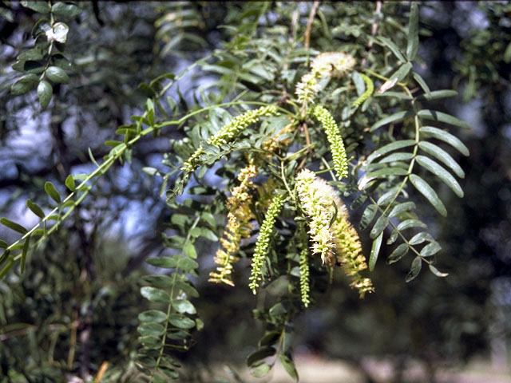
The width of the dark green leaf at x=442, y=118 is 0.6 centimetres.
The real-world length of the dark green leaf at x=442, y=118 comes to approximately 3.3 centimetres.
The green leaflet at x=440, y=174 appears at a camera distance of 48.8 centimetres.
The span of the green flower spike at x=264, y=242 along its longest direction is 5.4 centimetres.
